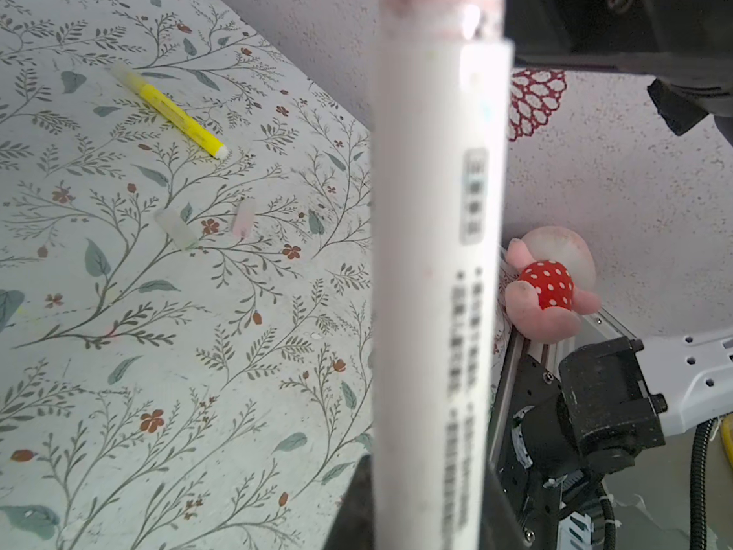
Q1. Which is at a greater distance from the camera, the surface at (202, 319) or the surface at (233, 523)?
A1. surface at (202, 319)

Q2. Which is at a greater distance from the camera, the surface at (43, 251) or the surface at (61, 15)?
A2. surface at (61, 15)

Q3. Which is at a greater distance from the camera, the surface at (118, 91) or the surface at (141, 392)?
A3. surface at (118, 91)

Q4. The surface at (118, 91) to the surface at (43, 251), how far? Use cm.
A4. 18.9

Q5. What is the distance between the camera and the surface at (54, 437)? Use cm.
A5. 29.5

